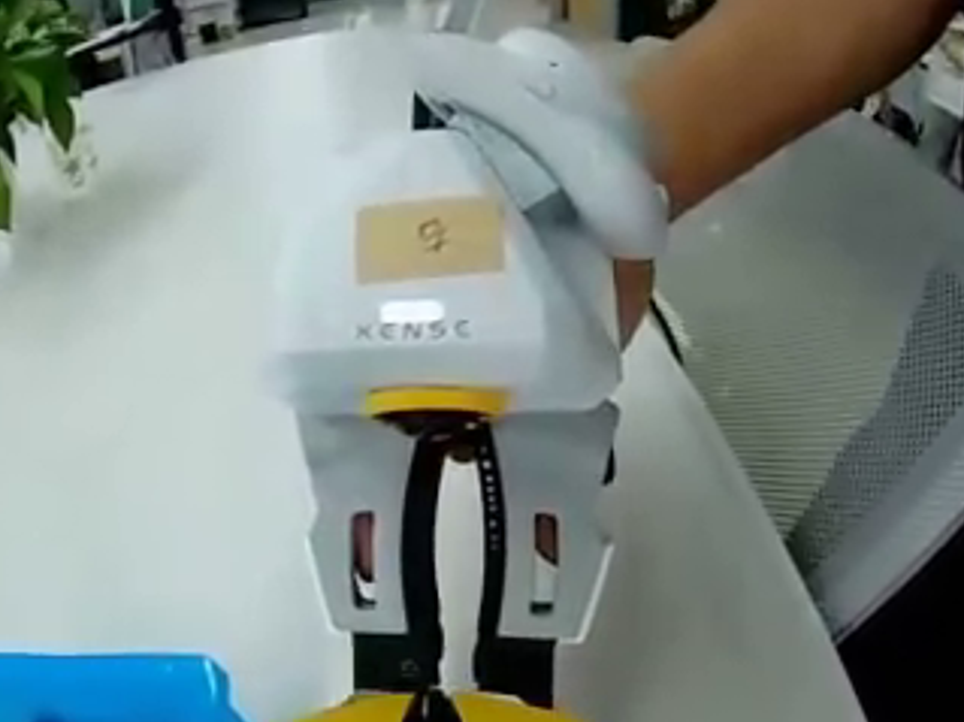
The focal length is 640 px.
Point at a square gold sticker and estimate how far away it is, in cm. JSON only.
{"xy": [433, 240], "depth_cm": 10.4}
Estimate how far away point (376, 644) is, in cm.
16.6
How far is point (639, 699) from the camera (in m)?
0.21
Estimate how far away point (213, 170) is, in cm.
69.9
